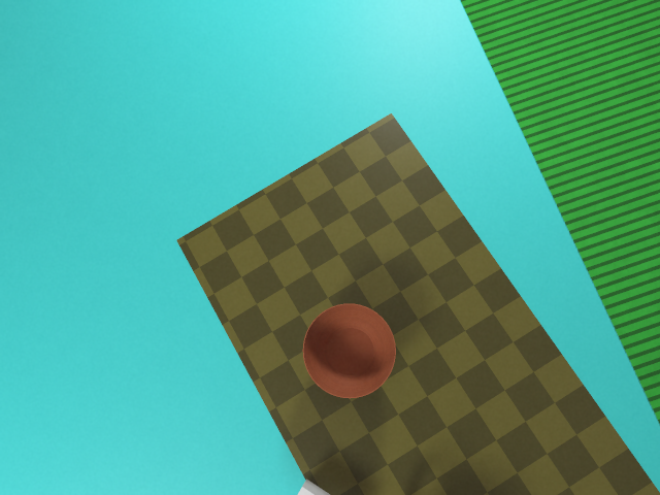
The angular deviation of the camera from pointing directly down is 14 degrees.
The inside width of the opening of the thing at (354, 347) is 10.0 centimetres.
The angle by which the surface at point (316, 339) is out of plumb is 28 degrees.
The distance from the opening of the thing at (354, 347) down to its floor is 4.7 centimetres.
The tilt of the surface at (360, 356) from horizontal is 0 degrees.
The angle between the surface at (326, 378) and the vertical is 27 degrees.
